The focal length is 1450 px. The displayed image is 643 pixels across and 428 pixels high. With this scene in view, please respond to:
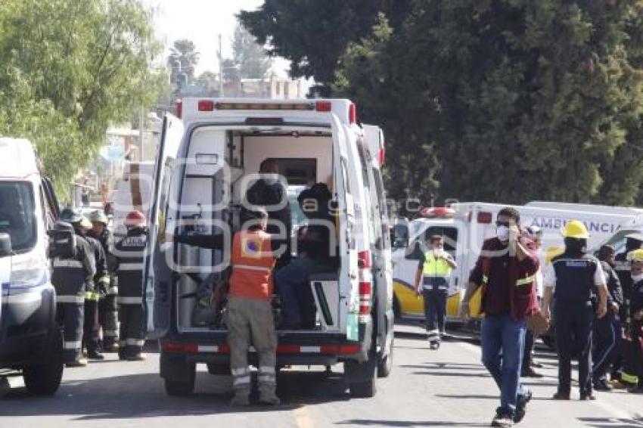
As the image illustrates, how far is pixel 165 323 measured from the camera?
13055 mm

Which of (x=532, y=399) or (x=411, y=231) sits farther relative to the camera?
(x=411, y=231)

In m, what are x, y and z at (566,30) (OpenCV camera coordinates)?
(6.34, -4.75, 37.66)

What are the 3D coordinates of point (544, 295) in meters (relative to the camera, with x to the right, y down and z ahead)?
(2.28, 0.83, 14.87)

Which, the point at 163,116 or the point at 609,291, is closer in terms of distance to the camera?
the point at 163,116

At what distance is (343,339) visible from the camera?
42.5 ft

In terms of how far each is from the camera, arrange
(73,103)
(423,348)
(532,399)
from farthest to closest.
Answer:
(73,103)
(423,348)
(532,399)

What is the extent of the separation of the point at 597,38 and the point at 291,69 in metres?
12.8

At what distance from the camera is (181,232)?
1351 centimetres

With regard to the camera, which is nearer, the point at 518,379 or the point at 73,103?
the point at 518,379

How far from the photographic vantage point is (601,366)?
16.6 meters

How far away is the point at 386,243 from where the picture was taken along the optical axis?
15.9m

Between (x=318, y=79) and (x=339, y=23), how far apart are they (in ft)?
8.51

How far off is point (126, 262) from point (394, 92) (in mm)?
23991

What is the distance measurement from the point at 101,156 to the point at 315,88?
960cm

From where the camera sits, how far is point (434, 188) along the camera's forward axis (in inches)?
1762

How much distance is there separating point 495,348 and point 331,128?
8.06ft

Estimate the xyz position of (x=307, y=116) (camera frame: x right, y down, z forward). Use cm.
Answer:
(-13, -88, 1319)

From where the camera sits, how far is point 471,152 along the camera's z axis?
39.2 metres

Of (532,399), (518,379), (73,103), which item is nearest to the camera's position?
(518,379)

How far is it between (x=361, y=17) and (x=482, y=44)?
7.02 m

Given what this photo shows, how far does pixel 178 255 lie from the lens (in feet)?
44.0

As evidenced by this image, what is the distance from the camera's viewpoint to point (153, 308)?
42.5 feet
